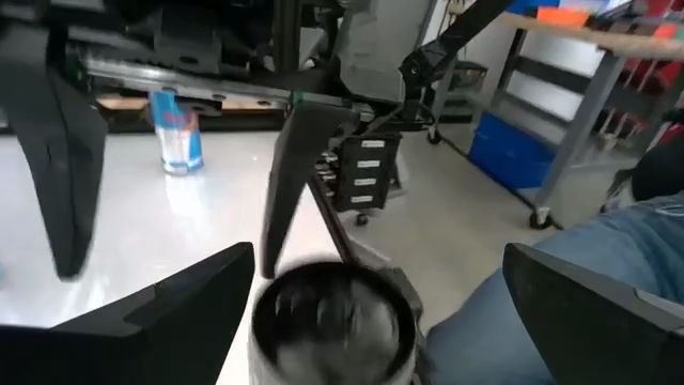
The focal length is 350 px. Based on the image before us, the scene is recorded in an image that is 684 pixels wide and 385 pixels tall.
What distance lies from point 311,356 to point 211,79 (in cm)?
11.7

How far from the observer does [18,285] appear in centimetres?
28.7

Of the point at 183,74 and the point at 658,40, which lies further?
the point at 658,40

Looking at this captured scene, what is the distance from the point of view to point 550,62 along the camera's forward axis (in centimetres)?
221.2

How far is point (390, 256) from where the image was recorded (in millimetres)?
1433

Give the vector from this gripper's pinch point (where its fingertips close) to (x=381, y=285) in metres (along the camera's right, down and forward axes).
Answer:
(0.002, 0.012, 0.012)

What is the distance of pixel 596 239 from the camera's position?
0.47 metres

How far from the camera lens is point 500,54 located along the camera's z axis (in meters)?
2.56

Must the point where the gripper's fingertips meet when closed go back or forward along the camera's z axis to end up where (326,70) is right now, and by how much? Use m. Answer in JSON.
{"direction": "forward", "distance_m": 0.045}

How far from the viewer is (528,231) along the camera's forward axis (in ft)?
5.62

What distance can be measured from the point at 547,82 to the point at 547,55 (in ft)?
0.61

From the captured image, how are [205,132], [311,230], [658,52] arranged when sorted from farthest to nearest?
[658,52] → [205,132] → [311,230]

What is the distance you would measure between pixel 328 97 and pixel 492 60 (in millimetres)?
2912

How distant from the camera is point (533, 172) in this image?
2.00m

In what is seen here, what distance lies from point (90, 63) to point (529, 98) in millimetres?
2712

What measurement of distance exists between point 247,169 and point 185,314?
1.437ft

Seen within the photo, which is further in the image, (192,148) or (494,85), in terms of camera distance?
(494,85)

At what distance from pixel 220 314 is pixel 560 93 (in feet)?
8.61

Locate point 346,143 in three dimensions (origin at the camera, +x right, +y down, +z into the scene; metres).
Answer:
(0.003, -0.099, 0.654)

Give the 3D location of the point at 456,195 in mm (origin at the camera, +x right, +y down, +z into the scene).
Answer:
(623, -7, 1930)

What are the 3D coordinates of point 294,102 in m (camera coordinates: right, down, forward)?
(-0.022, -0.040, 0.148)

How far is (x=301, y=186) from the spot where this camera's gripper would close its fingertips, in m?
0.06

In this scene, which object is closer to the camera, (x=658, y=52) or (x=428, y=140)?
(x=658, y=52)

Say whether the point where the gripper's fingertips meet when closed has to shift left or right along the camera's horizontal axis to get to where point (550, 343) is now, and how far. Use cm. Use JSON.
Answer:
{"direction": "right", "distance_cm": 4.1}

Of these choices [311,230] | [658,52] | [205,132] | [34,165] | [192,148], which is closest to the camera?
[34,165]

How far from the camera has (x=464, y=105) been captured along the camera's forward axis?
9.437 feet

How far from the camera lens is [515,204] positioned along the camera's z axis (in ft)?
6.31
